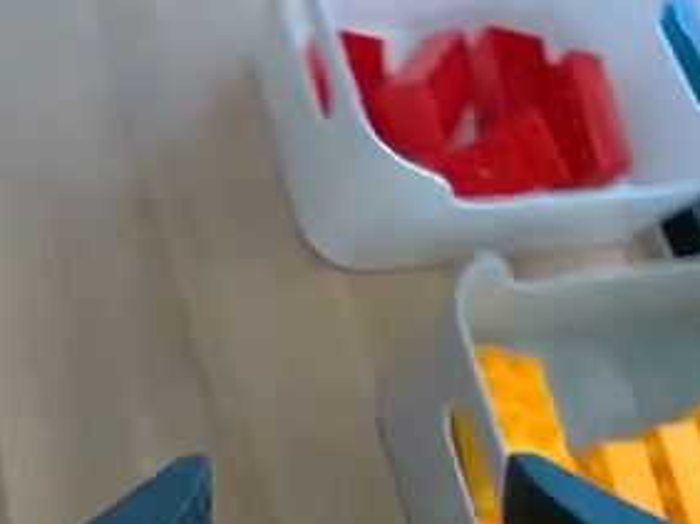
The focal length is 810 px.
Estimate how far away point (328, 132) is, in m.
0.288
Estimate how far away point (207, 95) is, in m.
0.346
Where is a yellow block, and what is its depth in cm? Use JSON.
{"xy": [686, 475], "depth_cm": 30.3}
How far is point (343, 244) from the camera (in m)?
0.321
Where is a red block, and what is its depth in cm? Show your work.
Location: (428, 95)
Opposite edges: (399, 71), (463, 114)
Span in the image = sqrt((463 - 399)**2 + (114 - 71)**2) = 77 px
True span ~ 3.4 cm
Depth = focal length * true span / span in the image = 810 * 3.4 / 77 = 35.8 cm
